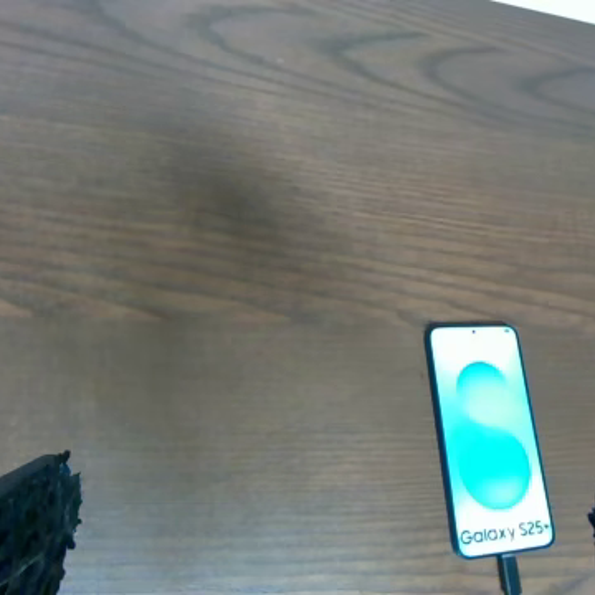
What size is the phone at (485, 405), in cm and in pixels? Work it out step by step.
Real size ≈ 15.9 cm
Endpoints: (474, 322), (505, 553)
Size in pixels = √((505 − 474)² + (553 − 322)²) = 233 px
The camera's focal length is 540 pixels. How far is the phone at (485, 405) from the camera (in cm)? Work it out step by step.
Depth = focal length × real size / size in pixels = 540 × 15.9 / 233 = 36.8 cm
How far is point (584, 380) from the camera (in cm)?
42.4
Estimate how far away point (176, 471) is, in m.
0.318
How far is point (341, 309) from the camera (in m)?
0.384
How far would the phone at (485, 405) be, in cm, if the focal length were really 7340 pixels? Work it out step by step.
Depth = focal length × real size / size in pixels = 7340 × 15.9 / 233 = 500.9 cm
